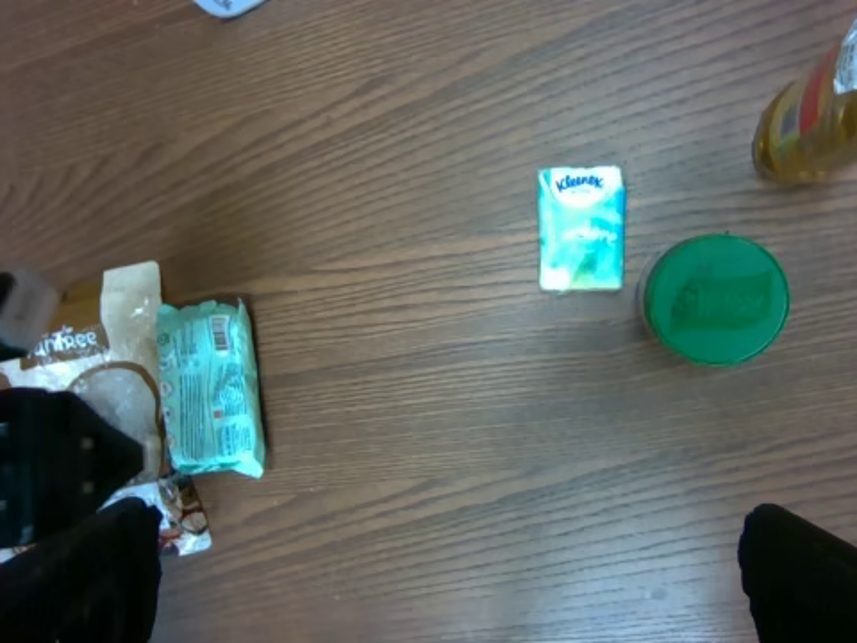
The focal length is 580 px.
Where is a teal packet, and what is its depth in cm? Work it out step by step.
Pixel: (209, 374)
Edge pixels: (202, 304), (216, 470)
Apparent size = sqrt((216 - 202)^2 + (470 - 304)^2) = 167 px
True size ≈ 12.0 cm
Depth = focal length * true size / apparent size = 580 * 12.0 / 167 = 41.7 cm
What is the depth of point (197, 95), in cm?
43.2
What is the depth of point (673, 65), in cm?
35.8
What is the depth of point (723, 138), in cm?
35.4
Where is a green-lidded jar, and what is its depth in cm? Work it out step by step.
Pixel: (713, 293)
Edge pixels: (668, 250), (765, 347)
Apparent size = sqrt((765 - 668)^2 + (347 - 250)^2) = 137 px
True size ≈ 6.6 cm
Depth = focal length * true size / apparent size = 580 * 6.6 / 137 = 27.9 cm
